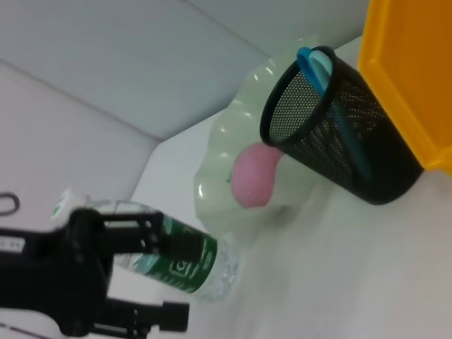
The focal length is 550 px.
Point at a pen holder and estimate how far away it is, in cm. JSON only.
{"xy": [339, 132], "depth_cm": 37.4}
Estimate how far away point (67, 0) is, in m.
0.699
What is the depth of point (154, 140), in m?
1.012
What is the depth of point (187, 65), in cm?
76.0
